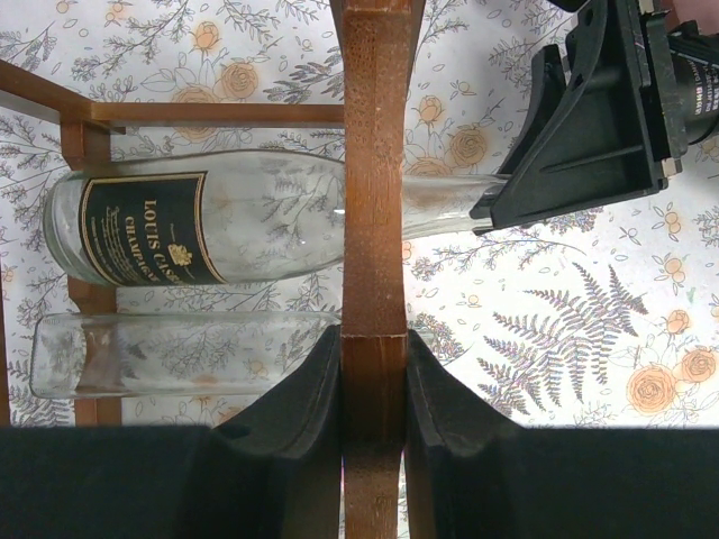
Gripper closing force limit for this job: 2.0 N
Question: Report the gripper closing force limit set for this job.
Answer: The gripper closing force limit is 2.0 N.

Question: Quick one: depth of the spot at pixel (480, 140)? Reply in plain English.
Answer: The depth of the spot at pixel (480, 140) is 35.7cm.

Question: Can you tell me which is farther away, the spot at pixel (619, 128) or the spot at pixel (436, 343)? Reply in plain English.
Answer: Of the pair the spot at pixel (619, 128) and the spot at pixel (436, 343), the one farther out is the spot at pixel (436, 343).

Question: I need to know if the black label near (147, 229) is closer than 60cm to the camera. Write 1 for yes and 0 for no.
Answer: 1

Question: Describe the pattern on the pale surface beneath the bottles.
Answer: It has a print of orange flowers, fern fronds and thin leafy sprigs.

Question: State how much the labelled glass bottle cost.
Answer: I can't tell what the bottle cost from a photo.

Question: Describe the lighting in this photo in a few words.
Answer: Bright and fairly even.

